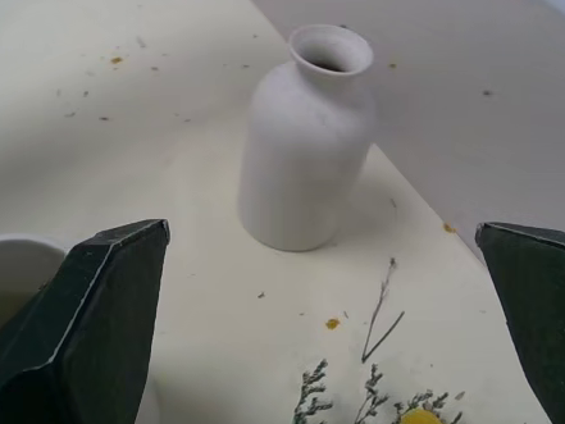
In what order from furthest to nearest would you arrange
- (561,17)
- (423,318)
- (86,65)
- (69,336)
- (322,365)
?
(561,17)
(86,65)
(423,318)
(322,365)
(69,336)

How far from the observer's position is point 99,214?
0.342 meters

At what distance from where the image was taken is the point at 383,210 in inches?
15.42

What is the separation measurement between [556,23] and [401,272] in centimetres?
49.3

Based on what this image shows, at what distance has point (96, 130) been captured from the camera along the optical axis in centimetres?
38.9

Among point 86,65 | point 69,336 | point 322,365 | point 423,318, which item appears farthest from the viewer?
point 86,65

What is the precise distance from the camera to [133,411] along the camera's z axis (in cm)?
8.4

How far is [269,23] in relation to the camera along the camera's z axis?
52.5 cm

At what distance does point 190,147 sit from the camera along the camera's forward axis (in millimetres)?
395

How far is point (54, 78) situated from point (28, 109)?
0.135 ft

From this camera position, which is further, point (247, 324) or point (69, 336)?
point (247, 324)

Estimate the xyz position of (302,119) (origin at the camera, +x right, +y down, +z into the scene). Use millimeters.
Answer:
(11, -50, 271)

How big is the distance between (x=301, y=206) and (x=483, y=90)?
12.25 inches

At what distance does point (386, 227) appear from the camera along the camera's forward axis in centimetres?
38.2

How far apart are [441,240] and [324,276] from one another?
0.101 metres

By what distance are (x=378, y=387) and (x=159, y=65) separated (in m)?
0.324

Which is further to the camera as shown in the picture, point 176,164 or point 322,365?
point 176,164

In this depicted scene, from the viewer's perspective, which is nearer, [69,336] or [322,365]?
[69,336]

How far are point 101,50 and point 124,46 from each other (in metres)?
0.021

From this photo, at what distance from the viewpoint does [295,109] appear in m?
0.271

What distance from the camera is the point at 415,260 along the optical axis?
0.367 m

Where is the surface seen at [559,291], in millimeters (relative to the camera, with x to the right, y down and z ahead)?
(42, 12, 77)

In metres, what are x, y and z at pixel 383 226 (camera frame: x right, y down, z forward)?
(0.076, 0.010, 0.382)
